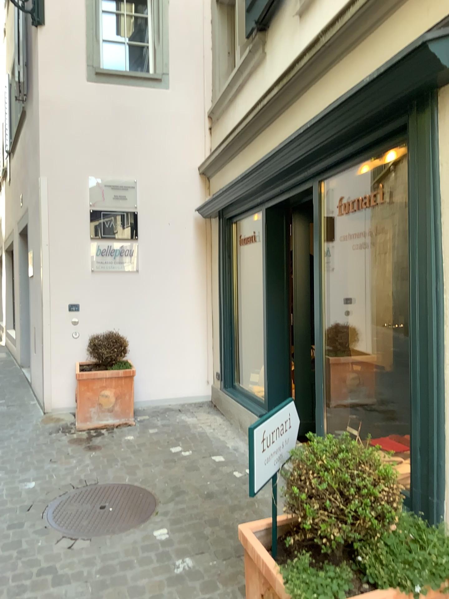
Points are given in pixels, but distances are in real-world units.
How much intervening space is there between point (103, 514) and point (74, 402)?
1.87m

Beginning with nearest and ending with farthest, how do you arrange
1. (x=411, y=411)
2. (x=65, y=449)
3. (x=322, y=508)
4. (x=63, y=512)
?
(x=322, y=508) → (x=411, y=411) → (x=63, y=512) → (x=65, y=449)

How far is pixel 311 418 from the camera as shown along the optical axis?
4.25m

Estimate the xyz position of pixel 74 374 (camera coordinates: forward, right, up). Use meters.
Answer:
(4.84, -1.46, -0.74)

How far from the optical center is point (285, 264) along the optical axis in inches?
167

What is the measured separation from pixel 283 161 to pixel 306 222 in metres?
1.10

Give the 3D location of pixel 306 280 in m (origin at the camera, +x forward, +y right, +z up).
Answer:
(4.18, 0.68, 0.14)

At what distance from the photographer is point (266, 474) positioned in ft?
5.78

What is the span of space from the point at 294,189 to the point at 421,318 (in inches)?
67.6

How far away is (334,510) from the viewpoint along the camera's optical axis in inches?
63.6

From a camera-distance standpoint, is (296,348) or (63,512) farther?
(296,348)

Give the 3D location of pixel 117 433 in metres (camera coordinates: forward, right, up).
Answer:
(4.59, -1.00, -1.25)

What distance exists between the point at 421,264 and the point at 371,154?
2.63ft

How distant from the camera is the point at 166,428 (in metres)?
4.73

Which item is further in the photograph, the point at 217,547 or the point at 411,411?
the point at 217,547

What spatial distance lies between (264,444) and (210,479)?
1.98 m

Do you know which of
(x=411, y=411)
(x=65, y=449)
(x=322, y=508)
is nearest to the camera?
(x=322, y=508)

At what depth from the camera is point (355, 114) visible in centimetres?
236

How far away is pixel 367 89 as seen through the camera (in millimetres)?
2129

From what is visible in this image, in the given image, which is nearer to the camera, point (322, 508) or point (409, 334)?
point (322, 508)

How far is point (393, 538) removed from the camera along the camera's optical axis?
5.33ft

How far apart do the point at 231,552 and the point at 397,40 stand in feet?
8.74

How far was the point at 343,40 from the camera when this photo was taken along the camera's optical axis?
2559 mm
